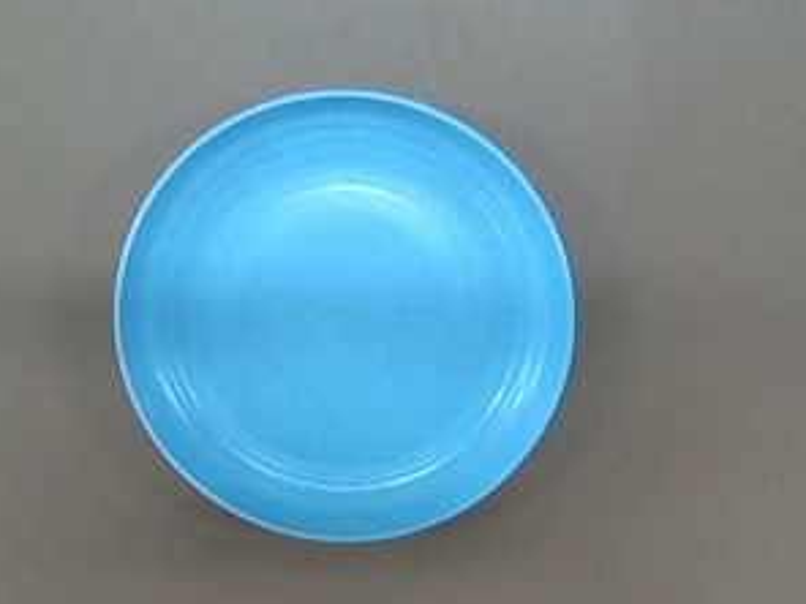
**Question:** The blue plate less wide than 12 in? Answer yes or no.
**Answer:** Yes

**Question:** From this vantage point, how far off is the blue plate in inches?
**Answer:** I'd say 18.5 in.

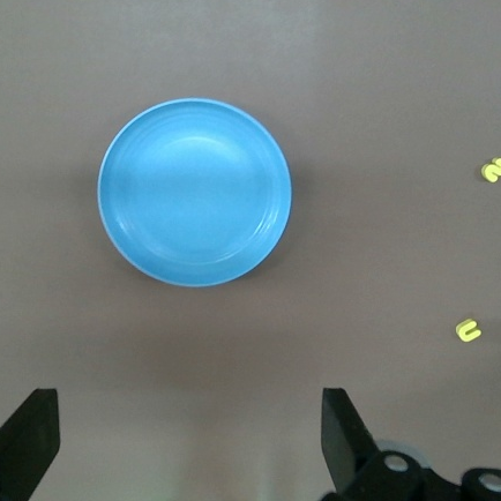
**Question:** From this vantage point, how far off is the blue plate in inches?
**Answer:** I'd say 18.6 in.

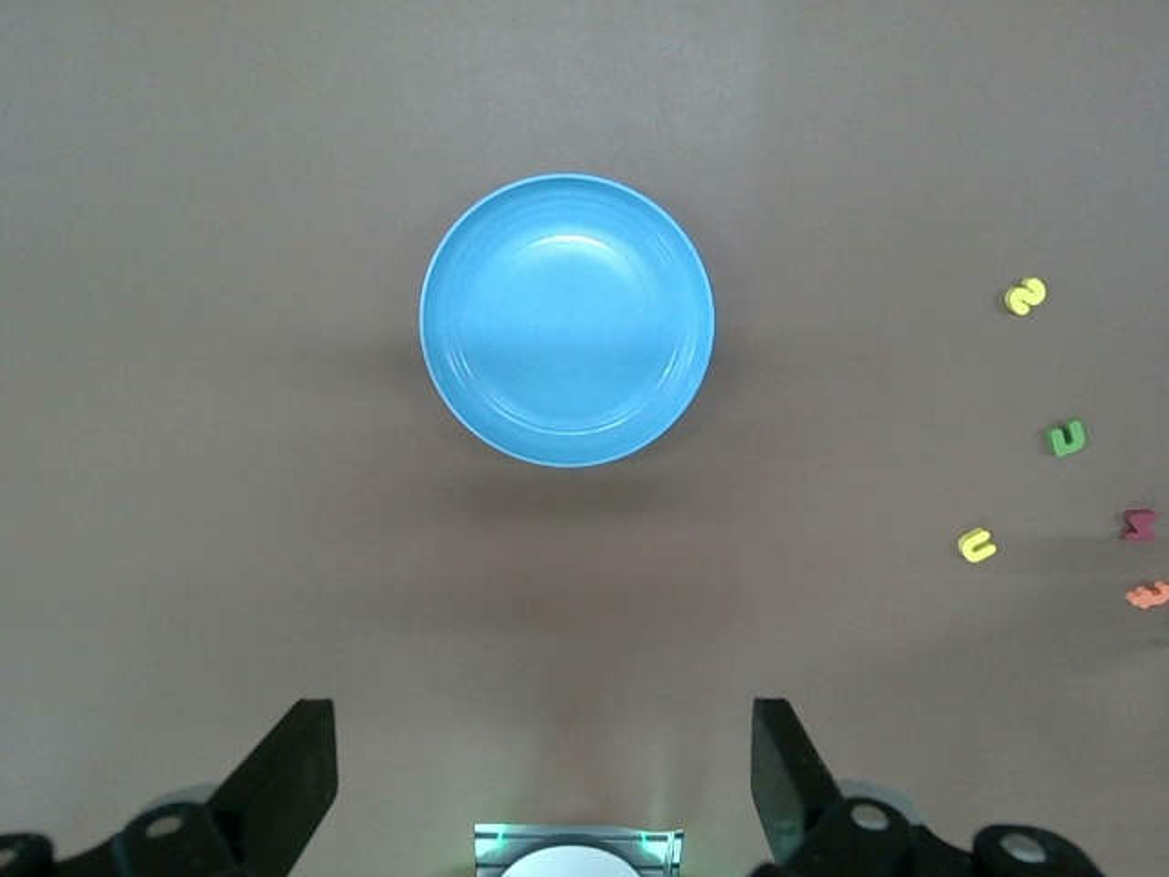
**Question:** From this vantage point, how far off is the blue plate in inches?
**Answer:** I'd say 19.3 in.

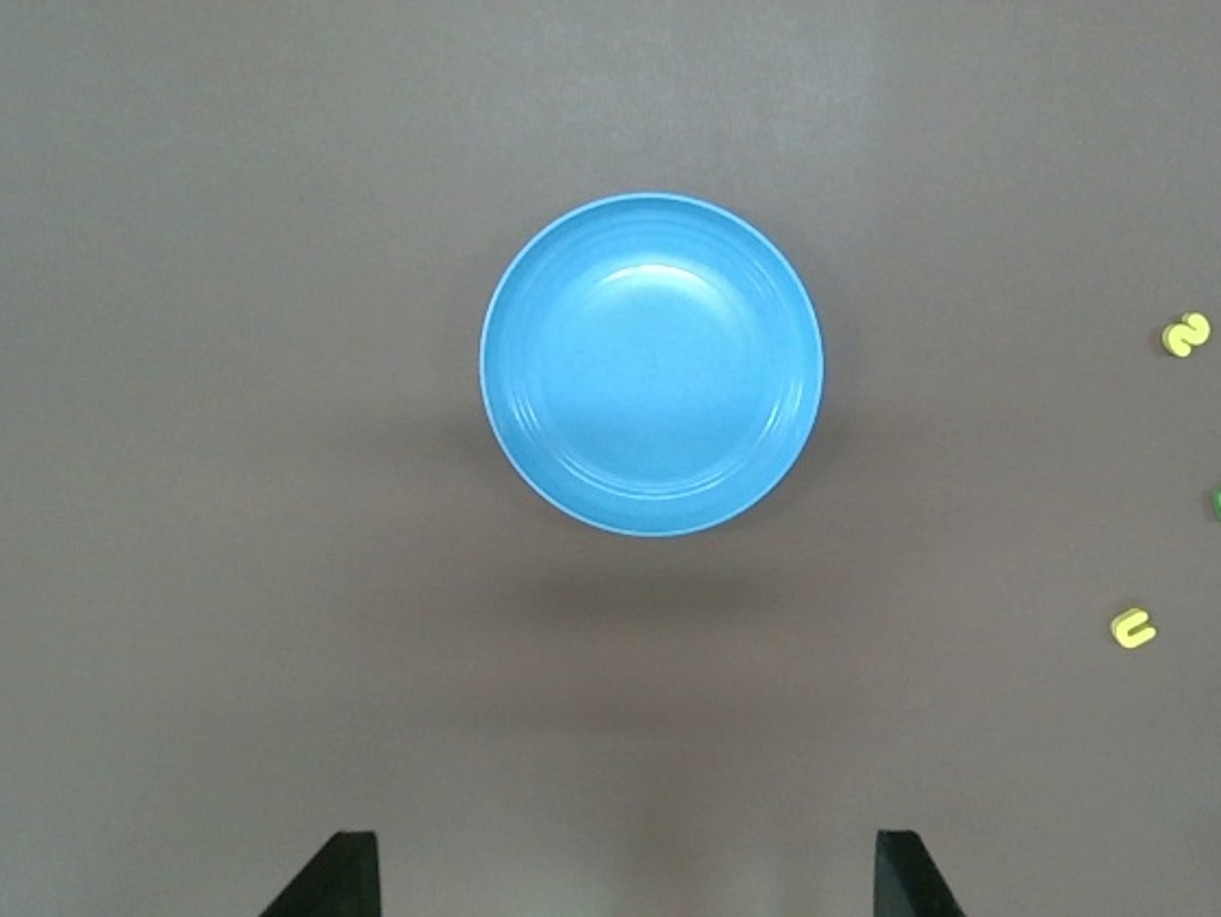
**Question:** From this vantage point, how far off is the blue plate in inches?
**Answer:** I'd say 19.5 in.

